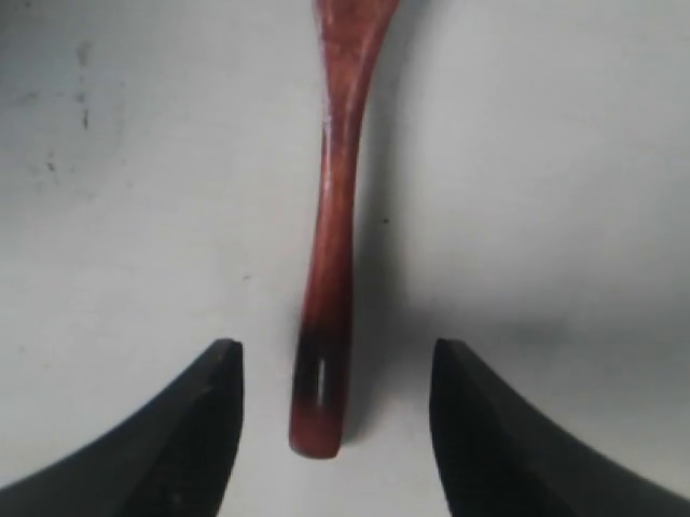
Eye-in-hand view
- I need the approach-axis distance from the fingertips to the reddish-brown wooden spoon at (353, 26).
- 0.011 meters
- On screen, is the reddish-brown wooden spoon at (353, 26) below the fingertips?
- no
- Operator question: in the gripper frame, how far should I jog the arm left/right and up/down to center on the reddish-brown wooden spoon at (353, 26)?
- 0.003 meters to the right, then 0.074 meters up
